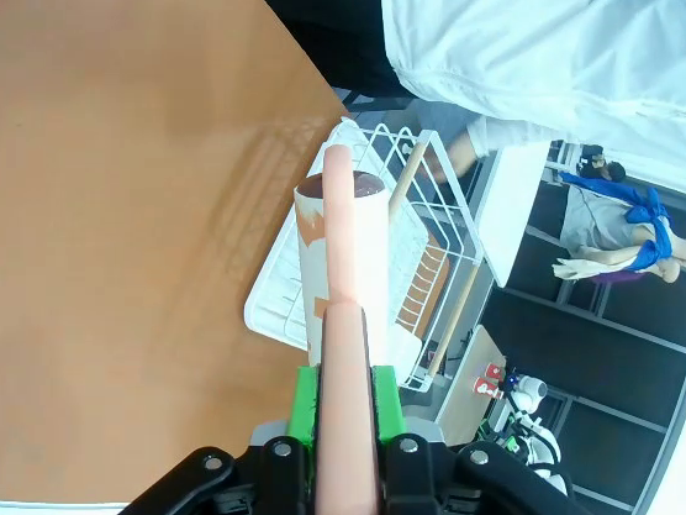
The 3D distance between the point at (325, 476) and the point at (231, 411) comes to 52 cm.
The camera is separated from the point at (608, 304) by 419 cm.
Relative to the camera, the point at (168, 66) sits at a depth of 37 cm.
